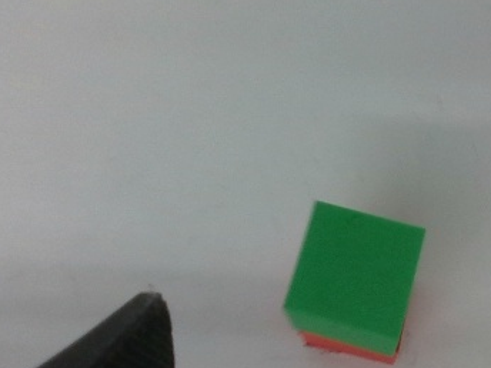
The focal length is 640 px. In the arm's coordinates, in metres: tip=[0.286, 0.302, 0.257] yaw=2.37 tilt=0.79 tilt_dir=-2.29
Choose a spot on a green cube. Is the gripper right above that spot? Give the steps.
Green cube: pixel (356, 274)
Spot straight below the gripper: below the image
Gap right in the image ~ -0.003 m
Gap up in the image ~ 0.056 m
Image right, in the arm's axes = (cos(yaw), sin(yaw)) = (cos(2.37), sin(2.37)) = (-0.717, 0.697)
Image up, in the arm's axes = (-sin(yaw), cos(yaw)) = (-0.697, -0.717)
Move = gap right * image right + gap up * image up = -0.003 * (-0.717, 0.697) + 0.056 * (-0.697, -0.717) = (-0.037, -0.042) m
New position = tip + move = (0.286, 0.302) + (-0.037, -0.042) = (0.249, 0.260) m
Distance to move = sqrt((-0.037)**2 + (-0.042)**2) = 0.056 m
Lined up (within 0.02 m)? 0.056 >= 0.02, so no
